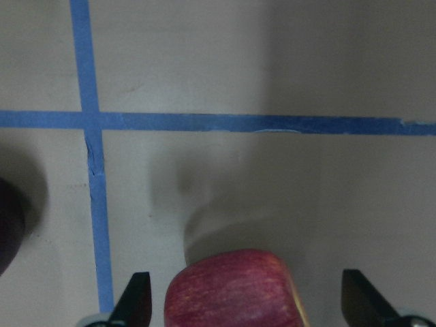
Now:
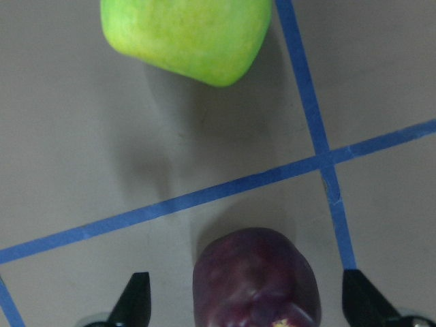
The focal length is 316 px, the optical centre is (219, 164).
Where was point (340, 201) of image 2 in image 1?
[103, 174]
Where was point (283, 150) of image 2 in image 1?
[44, 93]
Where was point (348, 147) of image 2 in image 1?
[122, 114]
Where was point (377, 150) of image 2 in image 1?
[156, 129]
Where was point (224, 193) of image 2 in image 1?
out of view
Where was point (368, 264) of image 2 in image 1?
[125, 256]
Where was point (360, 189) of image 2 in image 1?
[129, 168]
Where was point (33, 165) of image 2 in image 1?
out of view
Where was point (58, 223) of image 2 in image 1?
out of view
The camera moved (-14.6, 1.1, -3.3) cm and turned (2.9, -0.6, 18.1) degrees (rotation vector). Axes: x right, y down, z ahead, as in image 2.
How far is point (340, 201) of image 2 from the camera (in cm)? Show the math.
In image 1: (103, 174)
Lens distortion: small
Without the rotation = (103, 174) rotated by (-2.9, 0.6, -18.1) degrees = (117, 225)
Shift in x = 117 - 340 = -223 px
Pixels from centre = 117 - 219 = -102 px
Depth = (focal length · move right - pixels from centre · move ahead) / shift = (316 · (-14.6) - (-102) · (-3.3)) / (-223) = (-4613.6 - 336.6) / (-223) = -4950.2 / (-223) = 22.2 cm
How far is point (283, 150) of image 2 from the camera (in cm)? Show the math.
In image 1: (44, 93)
Lens distortion: small
Without the rotation = (44, 93) rotated by (-2.9, 0.6, -18.1) degrees = (38, 166)
Shift in x = 38 - 283 = -245 px
Pixels from centre = 38 - 219 = -181 px
Depth = (focal length · move right - pixels from centre · move ahead) / shift = (316 · (-14.6) - (-181) · (-3.3)) / (-245) = (-4613.6 - 597.3) / (-245) = -5210.9 / (-245) = 21.3 cm
